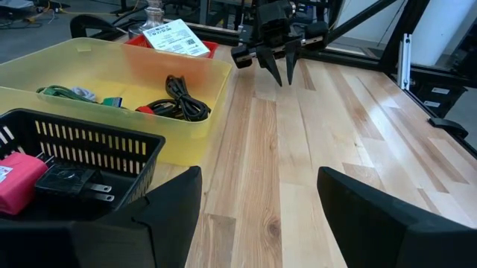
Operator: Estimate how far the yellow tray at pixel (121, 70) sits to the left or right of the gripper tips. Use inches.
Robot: About 8.4 in left.
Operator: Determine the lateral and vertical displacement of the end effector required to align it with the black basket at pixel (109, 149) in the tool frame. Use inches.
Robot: Move the gripper 5.6 in left and 1.6 in down.
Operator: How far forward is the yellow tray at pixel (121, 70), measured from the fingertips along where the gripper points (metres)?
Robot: 0.324 m ahead.
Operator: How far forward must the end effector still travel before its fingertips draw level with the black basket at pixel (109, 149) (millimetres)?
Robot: 125 mm forward.
